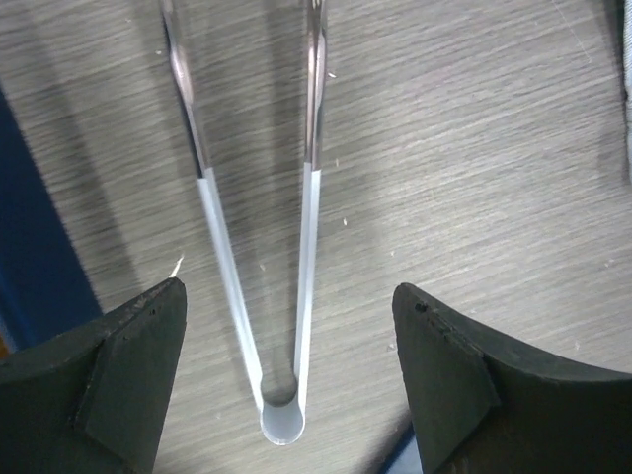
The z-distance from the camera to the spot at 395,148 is 0.188 m.
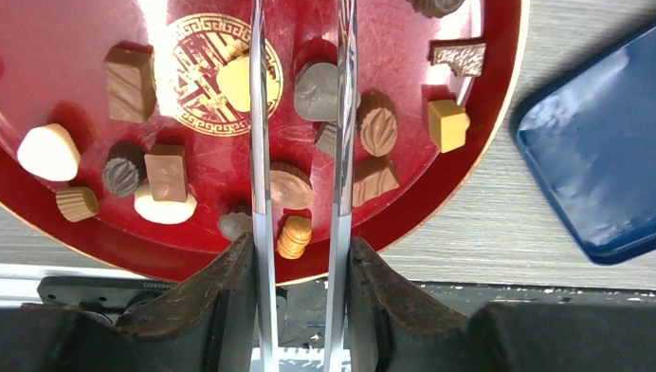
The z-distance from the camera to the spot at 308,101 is 0.209 m.
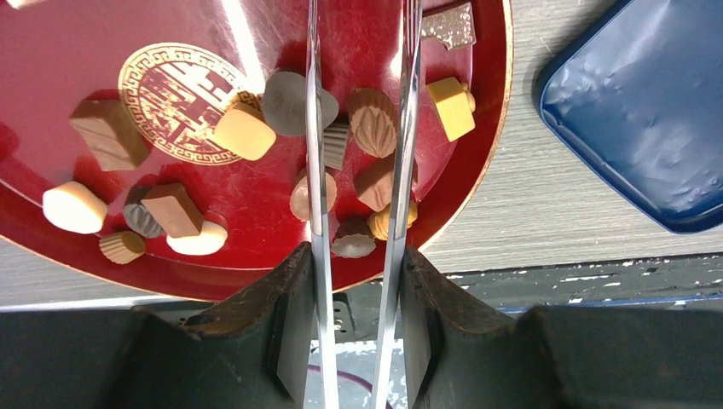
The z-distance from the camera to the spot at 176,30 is 0.161 m.
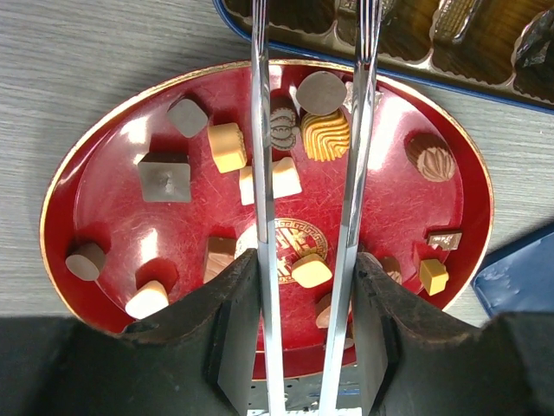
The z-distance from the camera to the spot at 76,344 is 0.037 m.
